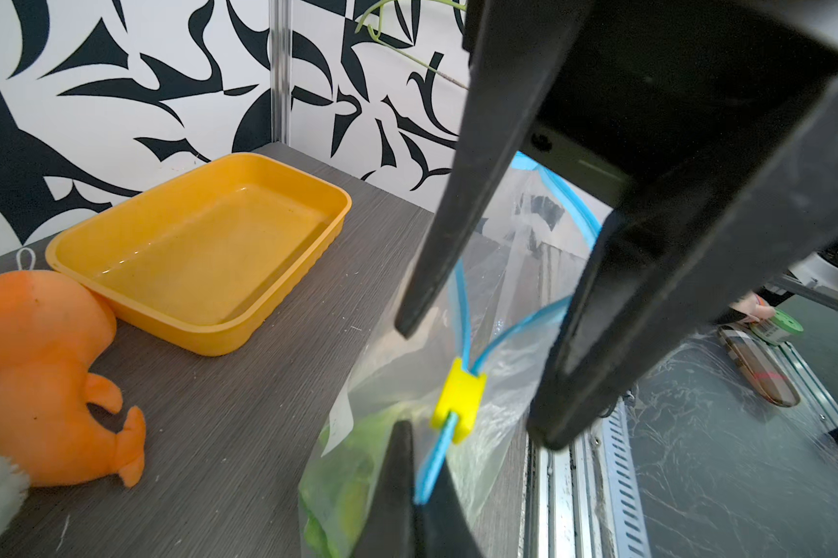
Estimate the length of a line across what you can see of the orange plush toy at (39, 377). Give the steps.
Actual span ≈ 17.6 cm
Opposite edges: (30, 271), (49, 485)
Span in the image = sqrt((49 - 30)^2 + (485 - 271)^2) = 215 px
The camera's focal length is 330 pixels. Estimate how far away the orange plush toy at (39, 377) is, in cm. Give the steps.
Distance = focal length * actual span / span in the image = 330 * 17.6 / 215 = 27.0 cm
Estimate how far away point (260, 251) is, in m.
0.53
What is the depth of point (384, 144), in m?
0.80
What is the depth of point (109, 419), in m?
0.32
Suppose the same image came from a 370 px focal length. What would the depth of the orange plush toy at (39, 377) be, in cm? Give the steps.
Distance = focal length * actual span / span in the image = 370 * 17.6 / 215 = 30.3 cm
